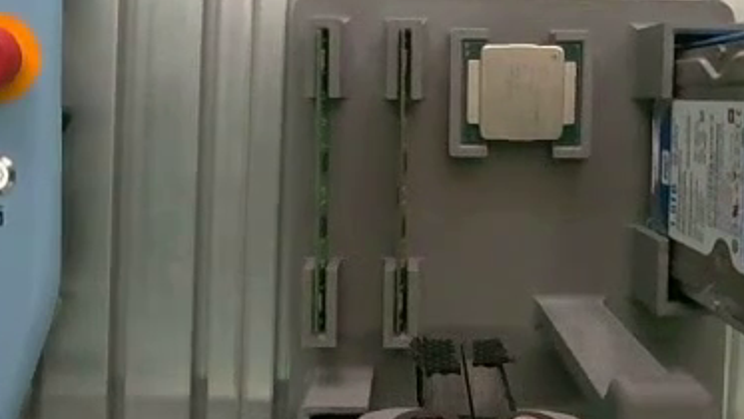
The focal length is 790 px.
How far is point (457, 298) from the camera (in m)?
0.370
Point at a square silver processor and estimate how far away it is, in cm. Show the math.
Location: (519, 82)
Opposite edges: (467, 92), (573, 92)
Apparent span = 573 − 467 = 106 px
Actual span ≈ 4.8 cm
Distance = focal length × actual span ÷ apparent span = 790 × 4.8 ÷ 106 = 35.8 cm
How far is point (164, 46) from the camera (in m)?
0.373
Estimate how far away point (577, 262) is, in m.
0.372
